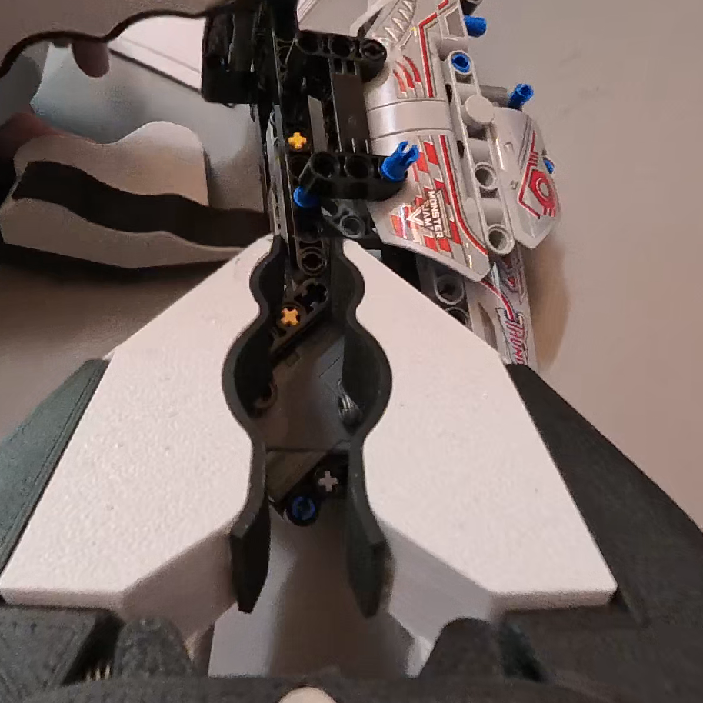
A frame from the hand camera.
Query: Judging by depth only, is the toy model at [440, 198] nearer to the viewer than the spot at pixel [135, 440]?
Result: No
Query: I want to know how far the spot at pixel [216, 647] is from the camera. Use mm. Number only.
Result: 172
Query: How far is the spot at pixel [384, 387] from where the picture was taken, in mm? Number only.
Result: 92
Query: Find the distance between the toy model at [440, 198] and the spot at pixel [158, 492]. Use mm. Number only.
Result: 89
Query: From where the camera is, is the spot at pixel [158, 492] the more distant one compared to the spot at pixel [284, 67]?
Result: No
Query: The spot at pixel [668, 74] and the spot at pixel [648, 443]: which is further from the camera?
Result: spot at pixel [668, 74]
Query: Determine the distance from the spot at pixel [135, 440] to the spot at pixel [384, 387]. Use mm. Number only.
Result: 36
